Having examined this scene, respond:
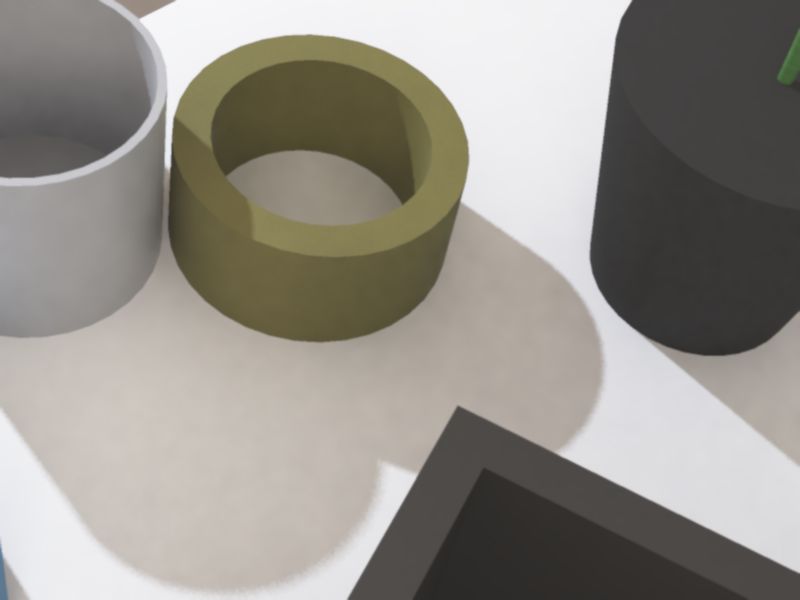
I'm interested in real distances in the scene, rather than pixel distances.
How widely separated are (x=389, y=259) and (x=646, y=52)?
107 millimetres

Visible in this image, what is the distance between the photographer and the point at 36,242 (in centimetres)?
47.8

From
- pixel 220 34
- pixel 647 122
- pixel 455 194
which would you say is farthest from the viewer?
pixel 220 34

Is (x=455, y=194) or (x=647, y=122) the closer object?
(x=647, y=122)

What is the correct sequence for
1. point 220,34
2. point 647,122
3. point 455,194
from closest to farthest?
point 647,122, point 455,194, point 220,34

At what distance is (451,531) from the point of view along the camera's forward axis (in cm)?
36.8

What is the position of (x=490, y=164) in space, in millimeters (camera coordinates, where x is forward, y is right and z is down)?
(596, 35, -52)

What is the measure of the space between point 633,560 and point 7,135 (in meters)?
0.302

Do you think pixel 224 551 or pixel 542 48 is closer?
pixel 224 551

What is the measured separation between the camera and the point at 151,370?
517mm

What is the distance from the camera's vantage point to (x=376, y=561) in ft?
1.156

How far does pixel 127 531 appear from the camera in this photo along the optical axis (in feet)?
1.575

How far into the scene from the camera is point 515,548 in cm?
39.1

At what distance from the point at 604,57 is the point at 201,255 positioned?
212 millimetres

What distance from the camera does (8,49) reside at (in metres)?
0.529

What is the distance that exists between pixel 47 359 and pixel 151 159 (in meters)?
0.079

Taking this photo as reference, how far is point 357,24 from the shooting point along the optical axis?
24.86 inches

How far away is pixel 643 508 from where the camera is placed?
0.371m

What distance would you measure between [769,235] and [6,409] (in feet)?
0.819

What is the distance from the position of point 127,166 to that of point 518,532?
17.5cm

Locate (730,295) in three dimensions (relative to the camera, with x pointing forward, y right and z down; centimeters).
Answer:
(51.5, 11.0, -0.2)

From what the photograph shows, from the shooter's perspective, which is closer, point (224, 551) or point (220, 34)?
point (224, 551)

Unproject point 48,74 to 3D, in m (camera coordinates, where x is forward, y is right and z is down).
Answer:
(0.541, -0.123, -0.079)
